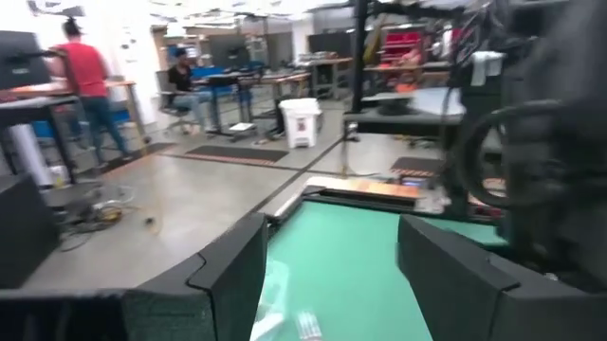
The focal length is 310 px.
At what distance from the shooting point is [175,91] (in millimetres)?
4567

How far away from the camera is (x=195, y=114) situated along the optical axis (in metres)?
4.739

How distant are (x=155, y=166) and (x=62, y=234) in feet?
5.036

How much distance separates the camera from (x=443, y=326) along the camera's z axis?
0.078 metres

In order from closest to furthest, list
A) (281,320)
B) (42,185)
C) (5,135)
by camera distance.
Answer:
(281,320), (5,135), (42,185)

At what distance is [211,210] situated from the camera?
263.1 cm

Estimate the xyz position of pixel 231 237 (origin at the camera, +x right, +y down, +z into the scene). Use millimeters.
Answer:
(-20, 17, 83)

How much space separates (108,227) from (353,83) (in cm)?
236.6

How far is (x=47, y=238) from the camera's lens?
2.115 metres

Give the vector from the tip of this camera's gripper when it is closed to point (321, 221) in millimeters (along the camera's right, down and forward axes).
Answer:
(26, 90, 595)

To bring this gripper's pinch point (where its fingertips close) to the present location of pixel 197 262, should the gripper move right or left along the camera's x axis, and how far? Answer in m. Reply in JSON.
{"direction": "left", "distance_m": 0.034}

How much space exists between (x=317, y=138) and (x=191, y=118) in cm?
215.8

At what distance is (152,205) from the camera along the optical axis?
2.811 metres

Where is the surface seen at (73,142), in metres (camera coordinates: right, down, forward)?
(-2.542, -0.337, 3.320)

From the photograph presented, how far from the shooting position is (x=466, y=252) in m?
0.075

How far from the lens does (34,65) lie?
250.1cm

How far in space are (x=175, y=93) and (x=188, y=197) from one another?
2.334 m

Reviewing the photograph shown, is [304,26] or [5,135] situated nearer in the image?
[5,135]

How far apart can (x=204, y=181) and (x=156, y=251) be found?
1.216m

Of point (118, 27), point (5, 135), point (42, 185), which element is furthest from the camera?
point (118, 27)

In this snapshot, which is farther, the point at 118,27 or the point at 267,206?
the point at 118,27

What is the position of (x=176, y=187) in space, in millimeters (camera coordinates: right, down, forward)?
(-1331, 142, 3154)

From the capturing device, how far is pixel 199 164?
12.326ft

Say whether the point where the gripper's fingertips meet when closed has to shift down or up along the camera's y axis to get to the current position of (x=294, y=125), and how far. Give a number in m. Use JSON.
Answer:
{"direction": "up", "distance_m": 0.630}

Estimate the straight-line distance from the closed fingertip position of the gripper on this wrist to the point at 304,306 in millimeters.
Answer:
410

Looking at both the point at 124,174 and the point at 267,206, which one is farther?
the point at 124,174

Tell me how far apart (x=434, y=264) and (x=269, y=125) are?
4883 mm
